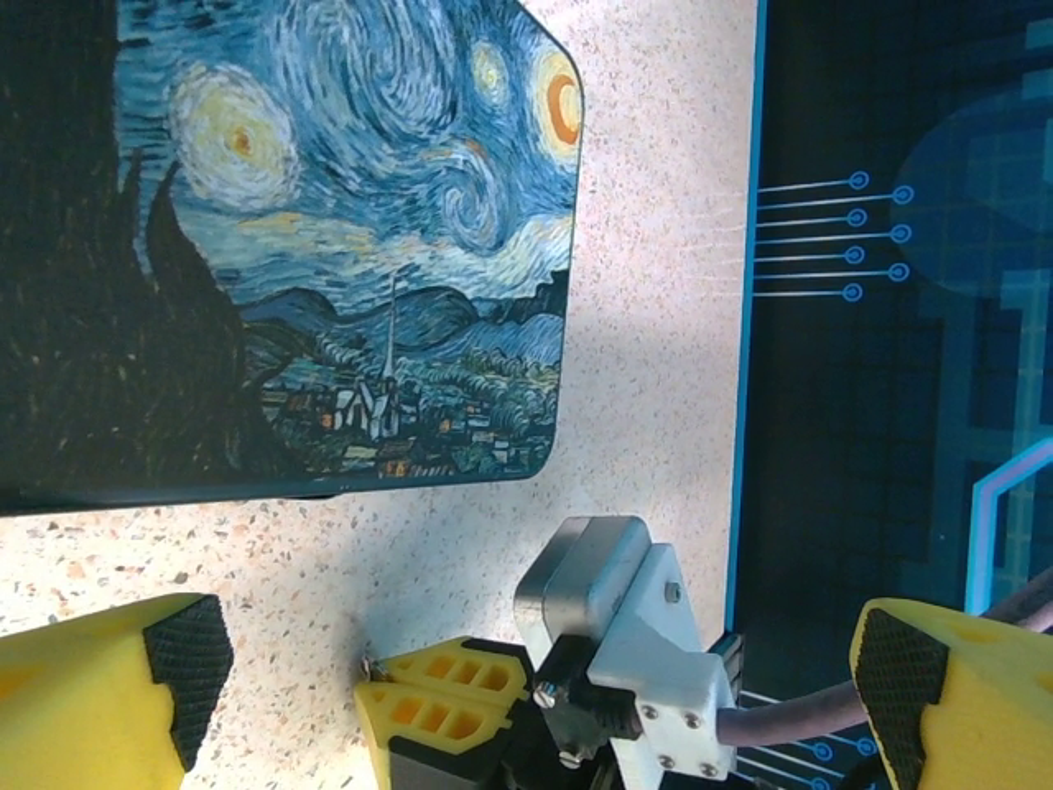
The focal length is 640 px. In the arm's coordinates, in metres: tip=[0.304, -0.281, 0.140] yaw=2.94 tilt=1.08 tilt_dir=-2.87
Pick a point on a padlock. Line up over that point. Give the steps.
Padlock: pixel (635, 622)
Going straight down, the gripper lands at: (106, 512)
Gap right in the image ≈ 0.062 m
Gap up in the image ≈ -0.025 m
Image right, in the arm's axes = (cos(yaw), sin(yaw)) = (cos(2.94), sin(2.94)) = (-0.980, 0.200)
Image up, in the arm's axes = (-sin(yaw), cos(yaw)) = (-0.200, -0.980)
Move = gap right × image right + gap up × image up = 0.062 × (-0.980, 0.200) + (-0.025) × (-0.200, -0.980) = (-0.056, 0.037) m
New position = tip + move = (0.304, -0.281) + (-0.056, 0.037) = (0.248, -0.244) m
Distance to move = √((-0.056)² + 0.037²) = 0.067 m
Lined up before the move (within 0.02 m)? 0.067 ≥ 0.02, so no
